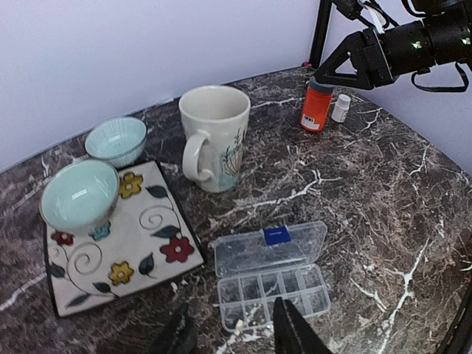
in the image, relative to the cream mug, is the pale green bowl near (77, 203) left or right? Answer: Left.
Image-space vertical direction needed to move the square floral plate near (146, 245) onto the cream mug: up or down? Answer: Up.
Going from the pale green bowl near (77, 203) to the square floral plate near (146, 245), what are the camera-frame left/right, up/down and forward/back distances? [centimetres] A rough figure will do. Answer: 11 cm to the right; 5 cm down; 0 cm back.
